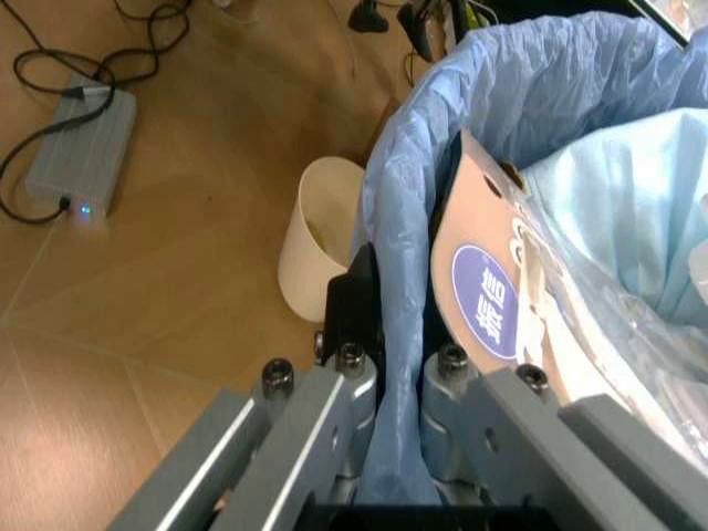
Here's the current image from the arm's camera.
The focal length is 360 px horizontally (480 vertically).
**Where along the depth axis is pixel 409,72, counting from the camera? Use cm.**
It's about 157.1 cm away.

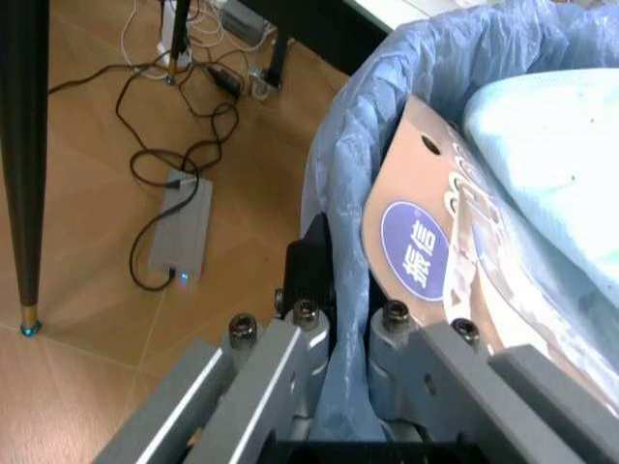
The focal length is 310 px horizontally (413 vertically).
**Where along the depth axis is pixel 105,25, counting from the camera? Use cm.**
It's about 112.0 cm away.

